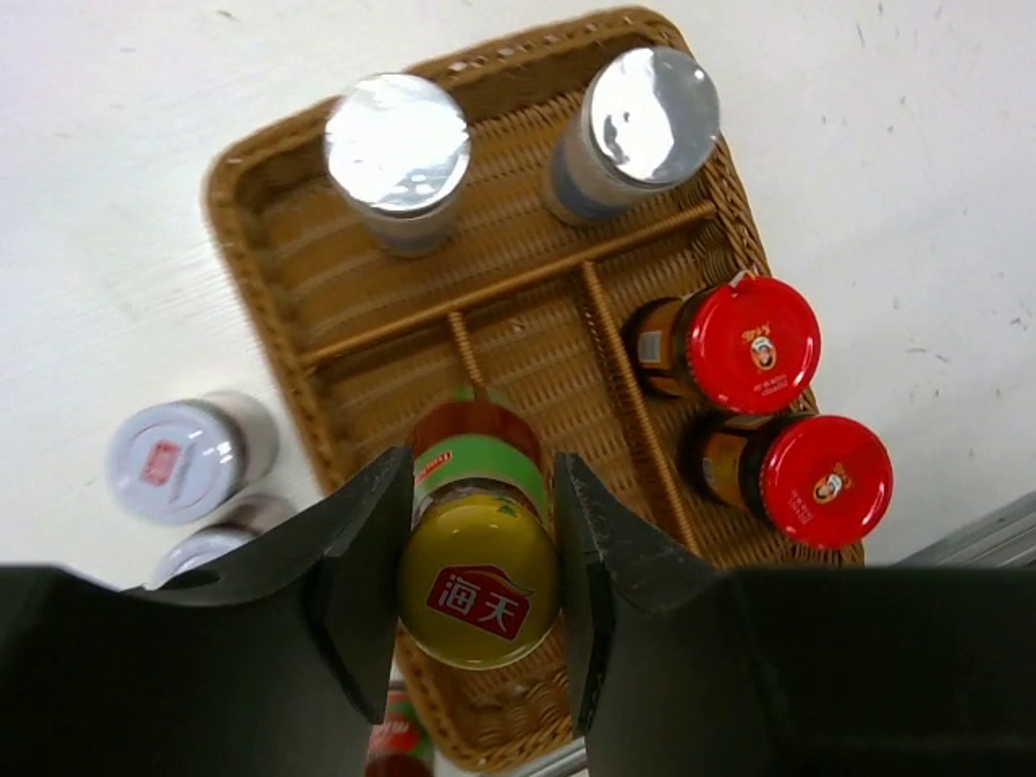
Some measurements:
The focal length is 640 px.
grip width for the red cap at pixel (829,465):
6.5 cm.
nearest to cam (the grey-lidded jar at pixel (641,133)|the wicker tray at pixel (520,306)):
The grey-lidded jar.
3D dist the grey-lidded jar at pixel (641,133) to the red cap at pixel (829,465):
18.0 cm.
